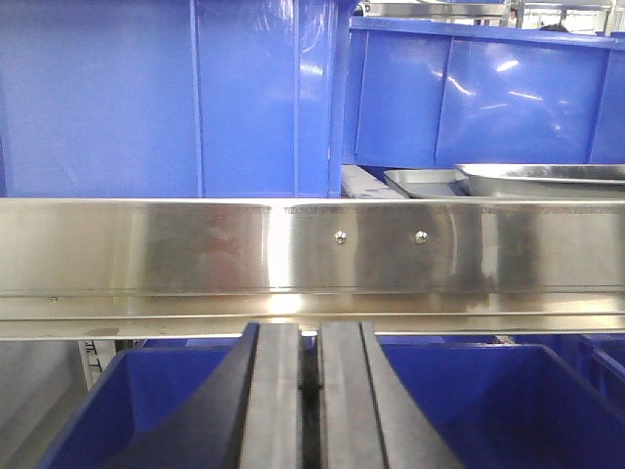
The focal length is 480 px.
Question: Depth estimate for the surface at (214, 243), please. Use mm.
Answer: Roughly 324 millimeters.

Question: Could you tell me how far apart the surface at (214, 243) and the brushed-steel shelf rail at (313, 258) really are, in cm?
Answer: Roughly 6.8 centimeters.

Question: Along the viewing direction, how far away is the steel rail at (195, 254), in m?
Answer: Roughly 0.325 meters.

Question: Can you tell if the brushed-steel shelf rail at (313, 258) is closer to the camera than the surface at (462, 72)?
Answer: Yes.

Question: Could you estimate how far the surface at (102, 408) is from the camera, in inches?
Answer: Roughly 29.4 inches.

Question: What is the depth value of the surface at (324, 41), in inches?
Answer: Roughly 13.4 inches.

